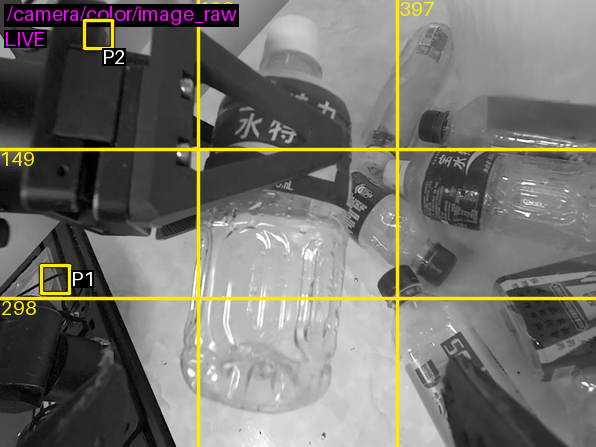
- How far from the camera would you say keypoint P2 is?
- Keypoint P2 is at a depth of 4.0 in.
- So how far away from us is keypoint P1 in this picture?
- Along the camera's viewing axis, keypoint P1 is 21.5 in out.
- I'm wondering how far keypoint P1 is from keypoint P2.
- The 3D distance between keypoint P2 and keypoint P1 comes to 22.3 in.
